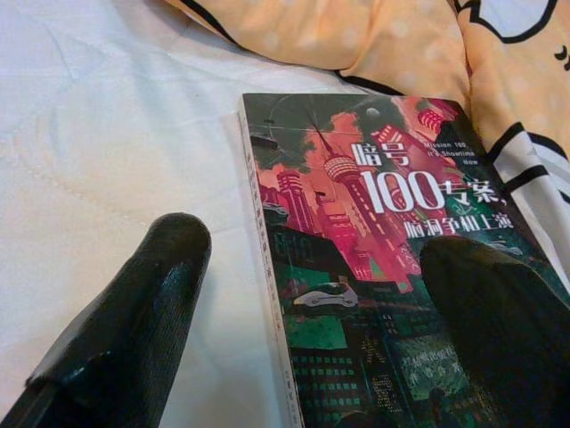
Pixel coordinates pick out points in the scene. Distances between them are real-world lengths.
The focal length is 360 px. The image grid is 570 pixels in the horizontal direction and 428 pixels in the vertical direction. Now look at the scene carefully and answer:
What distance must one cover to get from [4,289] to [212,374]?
0.257 feet

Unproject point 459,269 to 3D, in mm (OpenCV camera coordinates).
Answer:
(40, 13, 84)

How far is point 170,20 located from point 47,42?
0.071 m

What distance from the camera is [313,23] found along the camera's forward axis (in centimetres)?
21.9

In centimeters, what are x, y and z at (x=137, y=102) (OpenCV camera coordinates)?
(-7.8, -5.8, 18.6)

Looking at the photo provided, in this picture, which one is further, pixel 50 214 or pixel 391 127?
pixel 391 127

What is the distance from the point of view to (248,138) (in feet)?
0.597

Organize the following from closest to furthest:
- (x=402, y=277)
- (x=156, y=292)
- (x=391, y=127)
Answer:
(x=156, y=292)
(x=402, y=277)
(x=391, y=127)

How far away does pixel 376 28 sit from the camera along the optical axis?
0.738ft

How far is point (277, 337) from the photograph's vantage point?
0.461ft

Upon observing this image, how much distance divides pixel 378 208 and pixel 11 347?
0.498 feet

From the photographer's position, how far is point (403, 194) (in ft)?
0.596

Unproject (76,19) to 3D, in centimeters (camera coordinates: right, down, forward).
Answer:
(-12.2, -11.2, 20.7)

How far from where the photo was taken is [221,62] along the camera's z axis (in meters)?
0.216

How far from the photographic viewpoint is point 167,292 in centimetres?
7.1

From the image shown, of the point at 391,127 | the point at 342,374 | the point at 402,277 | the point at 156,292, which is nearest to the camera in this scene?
the point at 156,292

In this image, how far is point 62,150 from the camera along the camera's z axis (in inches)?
6.31

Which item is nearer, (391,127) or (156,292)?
(156,292)

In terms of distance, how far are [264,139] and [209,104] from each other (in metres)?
0.041

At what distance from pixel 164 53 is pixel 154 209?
0.108m

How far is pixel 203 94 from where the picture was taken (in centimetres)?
20.0

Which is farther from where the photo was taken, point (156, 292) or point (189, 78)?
point (189, 78)

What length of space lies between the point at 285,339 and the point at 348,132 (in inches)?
4.46
